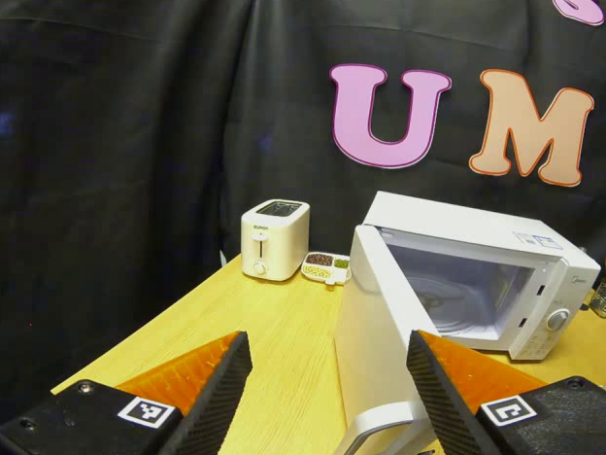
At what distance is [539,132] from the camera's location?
0.576 meters

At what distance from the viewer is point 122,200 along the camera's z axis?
59.4 cm

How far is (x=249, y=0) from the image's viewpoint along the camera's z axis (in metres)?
0.670

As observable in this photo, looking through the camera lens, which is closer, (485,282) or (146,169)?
(485,282)

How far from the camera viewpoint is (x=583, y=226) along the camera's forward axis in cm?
60.2

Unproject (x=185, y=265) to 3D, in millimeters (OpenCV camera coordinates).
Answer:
(-328, 126, 822)

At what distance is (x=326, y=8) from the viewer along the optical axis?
0.663m

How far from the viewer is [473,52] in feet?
1.908

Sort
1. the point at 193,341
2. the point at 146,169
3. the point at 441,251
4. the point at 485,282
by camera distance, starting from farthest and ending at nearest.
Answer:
1. the point at 146,169
2. the point at 485,282
3. the point at 193,341
4. the point at 441,251

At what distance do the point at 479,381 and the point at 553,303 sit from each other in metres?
0.413

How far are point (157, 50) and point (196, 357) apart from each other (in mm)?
712

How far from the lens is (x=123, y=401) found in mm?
73

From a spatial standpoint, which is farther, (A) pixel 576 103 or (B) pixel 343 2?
(B) pixel 343 2

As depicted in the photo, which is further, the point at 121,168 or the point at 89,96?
the point at 121,168

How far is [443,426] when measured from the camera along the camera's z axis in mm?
82

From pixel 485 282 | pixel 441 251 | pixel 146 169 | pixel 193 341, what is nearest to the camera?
pixel 441 251

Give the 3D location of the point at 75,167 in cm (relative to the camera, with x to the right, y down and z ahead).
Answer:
(-44.7, -11.8, 47.5)

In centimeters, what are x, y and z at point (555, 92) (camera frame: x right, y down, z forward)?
(65.0, -38.3, 53.2)

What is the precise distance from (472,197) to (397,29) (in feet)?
1.779

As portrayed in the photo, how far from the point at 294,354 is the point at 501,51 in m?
0.911

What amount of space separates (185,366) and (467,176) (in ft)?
2.518

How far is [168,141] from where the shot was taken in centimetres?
66.8

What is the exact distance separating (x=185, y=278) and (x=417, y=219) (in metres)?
0.655
